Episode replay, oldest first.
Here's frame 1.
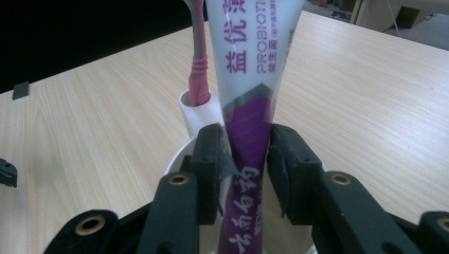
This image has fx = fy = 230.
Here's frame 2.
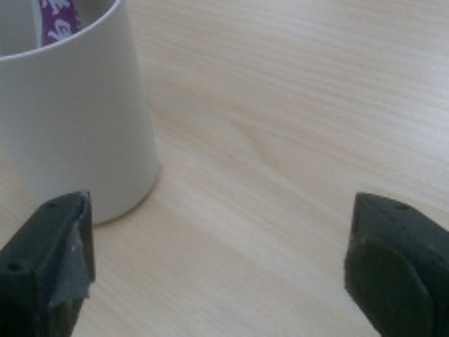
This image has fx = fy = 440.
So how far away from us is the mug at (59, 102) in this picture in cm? 15.3 centimeters
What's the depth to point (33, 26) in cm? 19.6 centimeters
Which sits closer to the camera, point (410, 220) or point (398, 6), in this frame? point (410, 220)
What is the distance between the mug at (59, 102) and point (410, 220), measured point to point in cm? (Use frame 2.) 12.1 centimeters
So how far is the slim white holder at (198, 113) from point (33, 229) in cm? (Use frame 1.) 18.6 centimeters
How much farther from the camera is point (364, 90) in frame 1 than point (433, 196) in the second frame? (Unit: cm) 8.7 centimeters
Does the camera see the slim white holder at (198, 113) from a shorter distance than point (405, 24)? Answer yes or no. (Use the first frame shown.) yes
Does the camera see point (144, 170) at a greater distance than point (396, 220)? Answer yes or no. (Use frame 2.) yes
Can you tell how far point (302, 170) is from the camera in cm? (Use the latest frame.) 22.4 centimeters
